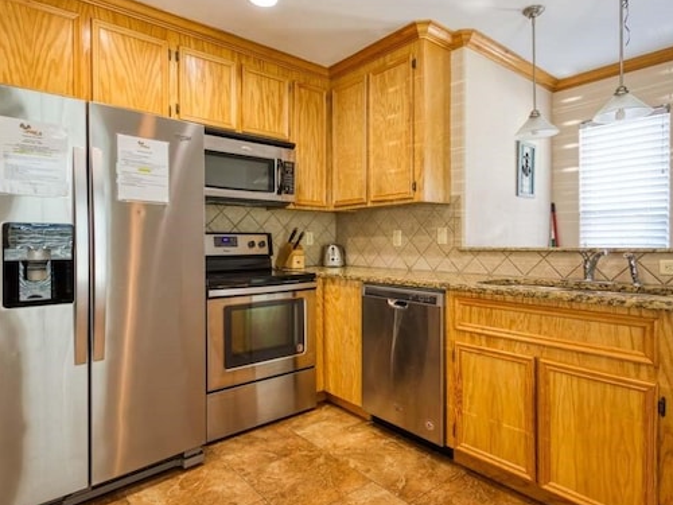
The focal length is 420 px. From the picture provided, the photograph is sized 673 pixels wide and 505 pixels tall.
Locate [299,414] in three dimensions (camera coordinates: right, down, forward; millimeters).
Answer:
(-250, 1096, 2801)

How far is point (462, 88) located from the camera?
2.73 m

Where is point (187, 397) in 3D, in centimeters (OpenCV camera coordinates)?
(-75, 74, 211)

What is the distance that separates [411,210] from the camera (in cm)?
312

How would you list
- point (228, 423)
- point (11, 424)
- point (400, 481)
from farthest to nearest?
point (228, 423) > point (400, 481) > point (11, 424)

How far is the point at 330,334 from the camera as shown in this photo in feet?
9.43

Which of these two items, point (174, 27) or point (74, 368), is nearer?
point (74, 368)

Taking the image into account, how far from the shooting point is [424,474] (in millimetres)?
2058

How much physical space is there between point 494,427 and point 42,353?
1.99m

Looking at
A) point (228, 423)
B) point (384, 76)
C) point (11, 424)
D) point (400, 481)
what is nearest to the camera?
point (11, 424)

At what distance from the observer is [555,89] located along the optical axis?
3.48 meters

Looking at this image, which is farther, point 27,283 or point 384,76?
point 384,76

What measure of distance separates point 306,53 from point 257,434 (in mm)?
2614

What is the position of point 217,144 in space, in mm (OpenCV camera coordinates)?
(-722, -651, 2557)

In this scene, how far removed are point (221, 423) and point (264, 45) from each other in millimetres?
2477

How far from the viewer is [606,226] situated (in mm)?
3241

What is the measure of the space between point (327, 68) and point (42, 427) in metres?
2.92

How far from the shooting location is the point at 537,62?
3147 millimetres

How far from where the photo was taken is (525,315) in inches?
71.4

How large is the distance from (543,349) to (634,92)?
2472 millimetres

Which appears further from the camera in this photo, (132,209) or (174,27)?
(174,27)

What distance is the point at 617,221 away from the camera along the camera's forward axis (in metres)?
3.19

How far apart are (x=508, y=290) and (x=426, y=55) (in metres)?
1.65
